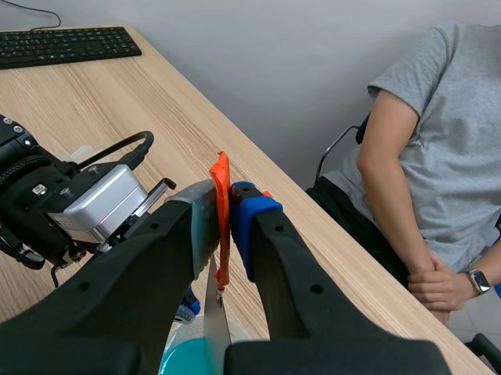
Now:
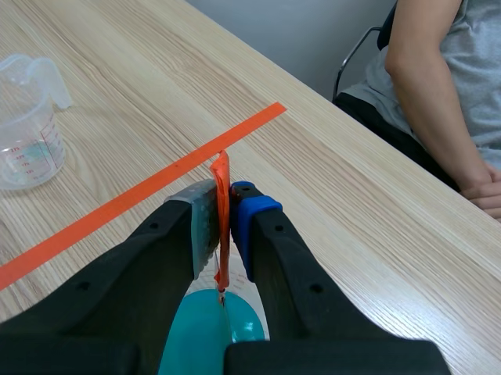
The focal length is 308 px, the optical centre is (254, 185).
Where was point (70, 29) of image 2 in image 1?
[113, 112]
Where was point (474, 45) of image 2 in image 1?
[424, 160]
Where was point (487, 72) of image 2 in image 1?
[433, 181]
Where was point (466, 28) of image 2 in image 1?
[419, 145]
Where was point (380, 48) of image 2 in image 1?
[357, 142]
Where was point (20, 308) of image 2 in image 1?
hidden
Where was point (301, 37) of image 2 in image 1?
[294, 122]
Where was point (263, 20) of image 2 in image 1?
[264, 106]
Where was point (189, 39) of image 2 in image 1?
[203, 130]
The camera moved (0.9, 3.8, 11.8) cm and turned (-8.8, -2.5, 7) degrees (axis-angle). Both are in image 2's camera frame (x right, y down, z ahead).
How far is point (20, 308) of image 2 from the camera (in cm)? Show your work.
Match in image 1: hidden, so can't triangulate
Depth ≈ 24.5 cm
